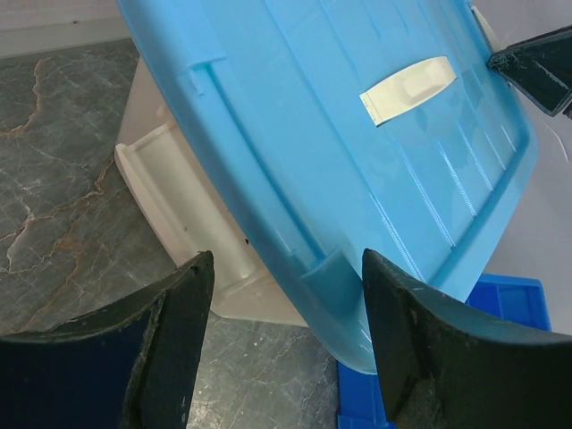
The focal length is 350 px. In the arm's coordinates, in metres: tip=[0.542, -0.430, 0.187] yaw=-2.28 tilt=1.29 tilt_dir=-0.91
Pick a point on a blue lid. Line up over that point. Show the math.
Blue lid: at (261, 80)
Spot straight below the gripper: (286, 261)
Error right in the image ≈ -0.024 m
Error up in the image ≈ 0.073 m
Image right, in the arm's axes = (cos(yaw), sin(yaw)) = (cos(-2.28), sin(-2.28)) = (-0.651, -0.759)
Image up, in the arm's axes = (-sin(yaw), cos(yaw)) = (0.759, -0.651)
Move = error right × image right + error up × image up = -0.024 × (-0.651, -0.759) + 0.073 × (0.759, -0.651) = (0.071, -0.029) m
Target = tip + move = (0.542, -0.430) + (0.071, -0.029) = (0.613, -0.459) m
Length of the move = √(0.071² + (-0.029)²) = 0.077 m
Already lined up (within 0.02 m)? 0.077 ≥ 0.02, so no
